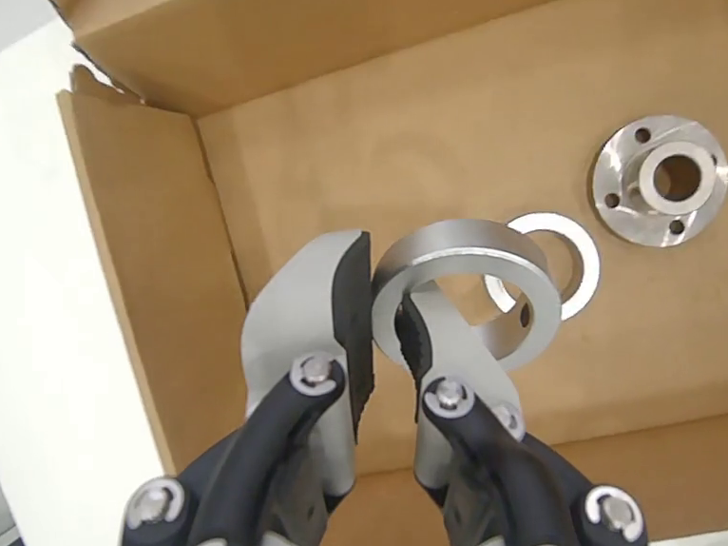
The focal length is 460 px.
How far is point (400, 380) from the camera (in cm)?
22.4
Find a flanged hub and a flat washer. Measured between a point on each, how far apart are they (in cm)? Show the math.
Flanged hub: pixel (660, 179), depth ≈ 19.4 cm
Flat washer: pixel (585, 264), depth ≈ 19.4 cm
Offset across the image ≈ 5.0 cm
Depth offset = 19.4 − 19.4 = 0.0 cm
Total distance = √(offset across the image² + depth offset²) = √(5.0² + 0.0²) = 5.0 cm
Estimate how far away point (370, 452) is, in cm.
23.1
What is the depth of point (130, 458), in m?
0.27
